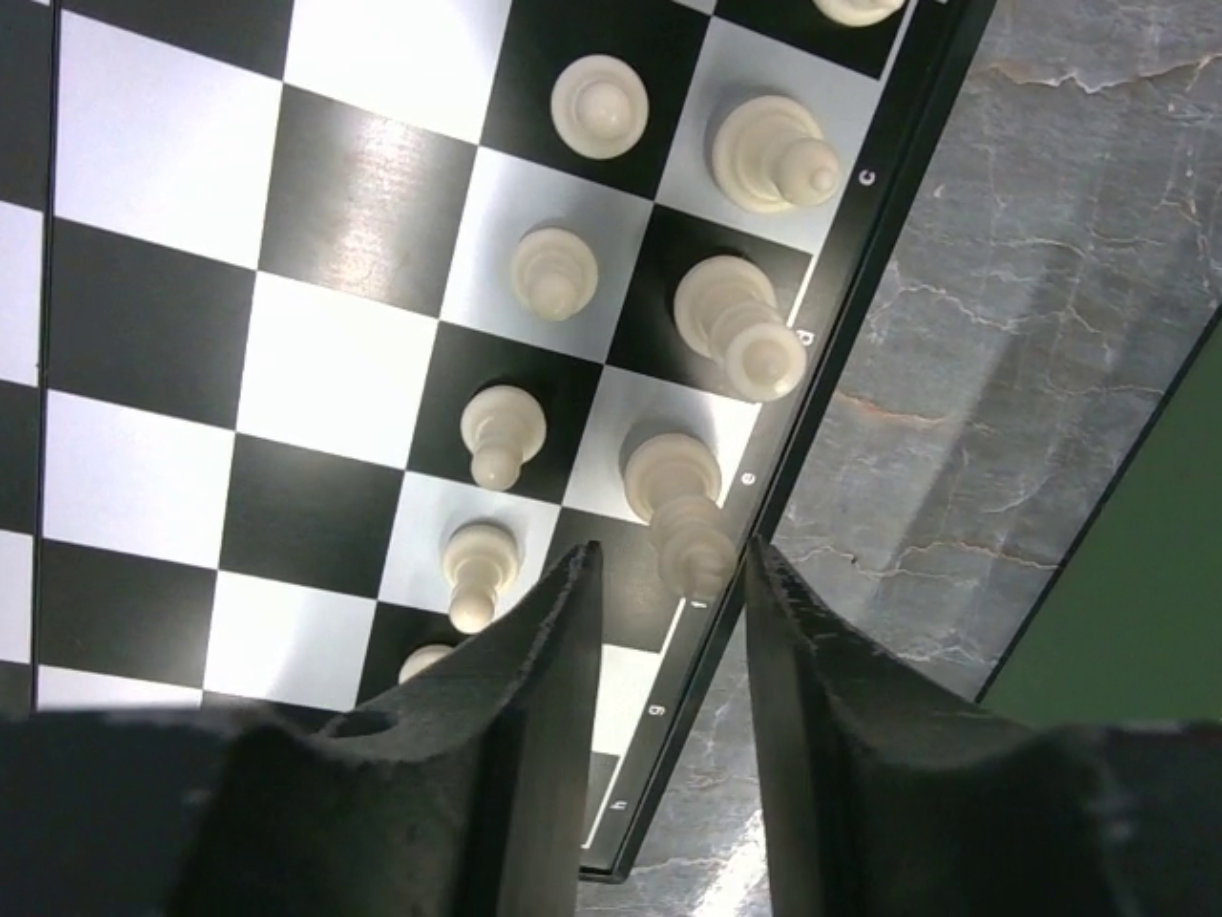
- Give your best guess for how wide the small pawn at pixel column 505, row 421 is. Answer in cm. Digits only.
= 1.5
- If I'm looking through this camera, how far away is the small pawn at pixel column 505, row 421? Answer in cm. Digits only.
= 15.3
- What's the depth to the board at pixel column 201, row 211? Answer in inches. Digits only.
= 5.4
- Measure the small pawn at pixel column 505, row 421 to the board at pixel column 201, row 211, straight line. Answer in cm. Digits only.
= 6.1
